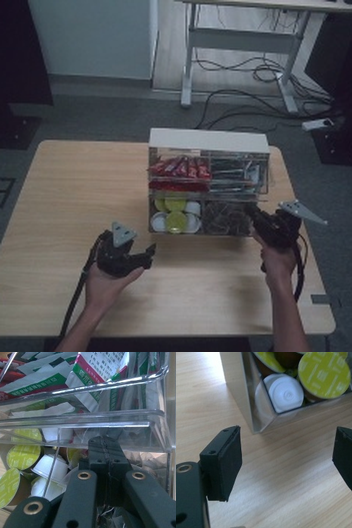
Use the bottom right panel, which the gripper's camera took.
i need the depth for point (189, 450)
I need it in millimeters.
205
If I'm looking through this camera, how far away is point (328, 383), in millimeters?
146
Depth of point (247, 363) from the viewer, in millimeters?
154
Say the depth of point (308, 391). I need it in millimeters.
149
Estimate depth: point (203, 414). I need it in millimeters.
240
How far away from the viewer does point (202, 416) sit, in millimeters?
236
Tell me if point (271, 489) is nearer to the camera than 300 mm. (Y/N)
Y
